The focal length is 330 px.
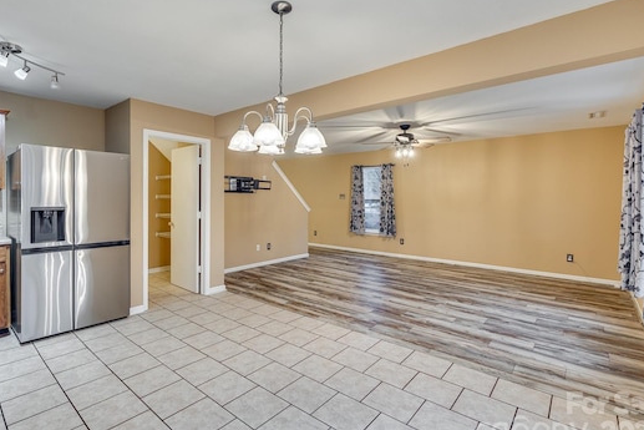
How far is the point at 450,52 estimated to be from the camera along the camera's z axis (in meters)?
2.66

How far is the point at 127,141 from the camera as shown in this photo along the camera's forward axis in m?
3.83

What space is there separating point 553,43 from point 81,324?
4.85m

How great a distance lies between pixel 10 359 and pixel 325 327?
2.93 m

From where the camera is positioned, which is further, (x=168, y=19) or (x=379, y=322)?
(x=379, y=322)

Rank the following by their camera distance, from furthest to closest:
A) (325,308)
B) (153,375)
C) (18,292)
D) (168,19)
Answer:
(325,308) → (18,292) → (153,375) → (168,19)

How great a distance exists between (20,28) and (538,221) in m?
7.59

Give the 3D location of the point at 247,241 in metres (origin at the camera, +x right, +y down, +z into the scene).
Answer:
(-1.50, 0.51, 6.53)

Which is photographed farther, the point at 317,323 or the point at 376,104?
the point at 317,323

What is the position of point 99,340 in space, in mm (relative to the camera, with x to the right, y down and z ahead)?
(-2232, 1251, 3218)

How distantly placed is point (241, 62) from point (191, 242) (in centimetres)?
297

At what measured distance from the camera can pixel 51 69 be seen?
9.37 ft

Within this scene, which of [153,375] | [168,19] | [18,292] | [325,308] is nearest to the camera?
[168,19]

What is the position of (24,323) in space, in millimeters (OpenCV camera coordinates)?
(-2869, 1041, 3038)

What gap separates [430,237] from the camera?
7656 millimetres

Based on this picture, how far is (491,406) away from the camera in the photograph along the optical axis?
2.47 m

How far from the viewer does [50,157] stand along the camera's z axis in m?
3.13

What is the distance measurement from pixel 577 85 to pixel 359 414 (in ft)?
12.6

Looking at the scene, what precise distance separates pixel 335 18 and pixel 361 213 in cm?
653

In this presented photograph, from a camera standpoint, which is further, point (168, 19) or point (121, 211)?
point (121, 211)

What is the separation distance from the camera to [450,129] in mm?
5738

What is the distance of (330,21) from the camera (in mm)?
2223

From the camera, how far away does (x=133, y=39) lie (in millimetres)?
2371
